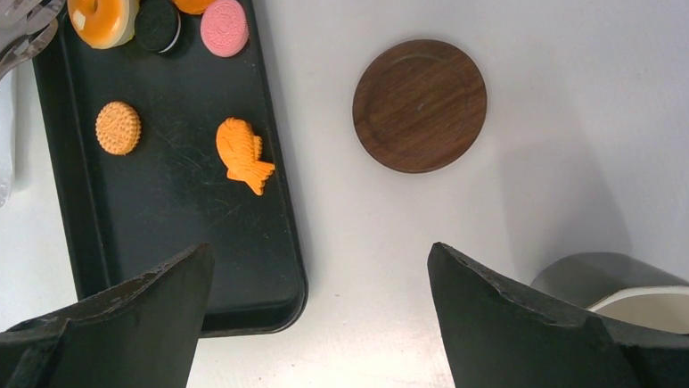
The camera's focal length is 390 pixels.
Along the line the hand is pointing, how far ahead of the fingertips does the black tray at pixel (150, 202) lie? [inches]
Close to 5.7 in.

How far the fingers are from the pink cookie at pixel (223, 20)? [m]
About 0.237 m.

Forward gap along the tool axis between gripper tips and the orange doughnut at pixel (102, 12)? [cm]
24.7 cm.

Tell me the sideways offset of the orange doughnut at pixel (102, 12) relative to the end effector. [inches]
Probably 7.3 in left.

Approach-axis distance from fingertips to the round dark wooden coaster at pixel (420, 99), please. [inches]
Looks like 5.3 in.

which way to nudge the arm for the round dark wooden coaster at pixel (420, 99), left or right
Right!

